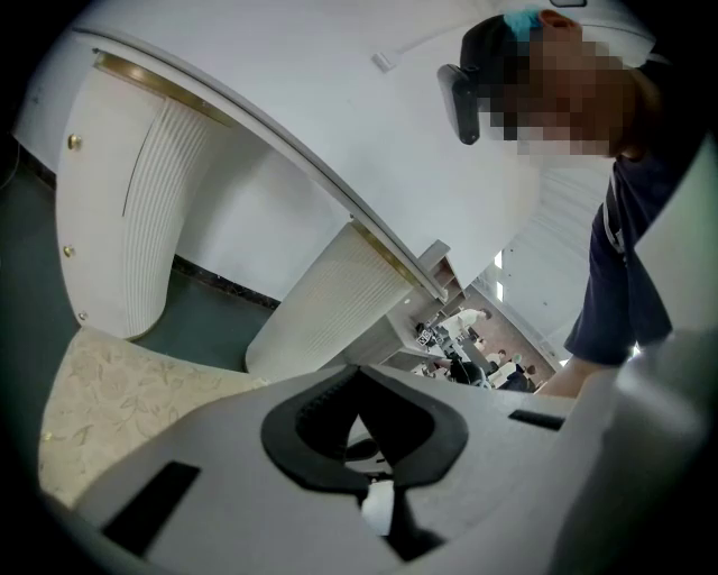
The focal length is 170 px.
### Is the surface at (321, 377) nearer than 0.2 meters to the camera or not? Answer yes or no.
yes

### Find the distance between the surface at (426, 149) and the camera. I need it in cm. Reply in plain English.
Looking through the camera, the surface at (426, 149) is about 66.6 centimeters away.

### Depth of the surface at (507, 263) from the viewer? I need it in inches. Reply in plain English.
The surface at (507, 263) lies at roughly 105.8 inches from the camera.

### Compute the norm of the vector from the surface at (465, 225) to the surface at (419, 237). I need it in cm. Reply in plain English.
Taking depth into account, the surface at (465, 225) and the surface at (419, 237) are 41.8 centimeters apart.

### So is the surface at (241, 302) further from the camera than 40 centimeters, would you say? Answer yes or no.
yes

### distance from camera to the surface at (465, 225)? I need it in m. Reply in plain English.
Along the camera's viewing axis, the surface at (465, 225) is 1.066 meters out.

